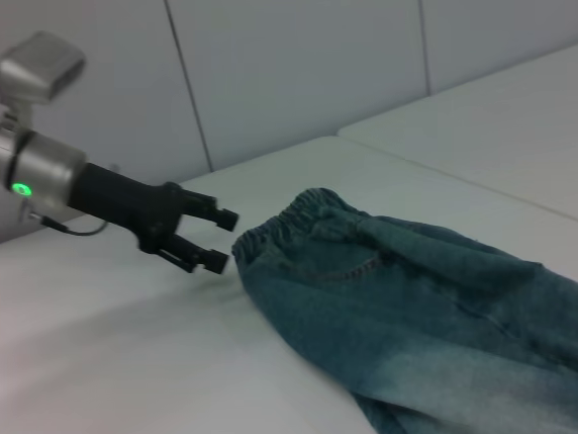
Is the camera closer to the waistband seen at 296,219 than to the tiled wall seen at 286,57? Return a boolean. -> True
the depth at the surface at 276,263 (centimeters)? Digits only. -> 53.8
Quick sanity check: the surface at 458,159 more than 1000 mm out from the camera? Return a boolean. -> False
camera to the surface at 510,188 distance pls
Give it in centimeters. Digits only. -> 63.0
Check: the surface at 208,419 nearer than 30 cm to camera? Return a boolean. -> False
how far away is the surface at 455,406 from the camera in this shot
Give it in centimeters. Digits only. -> 36.4
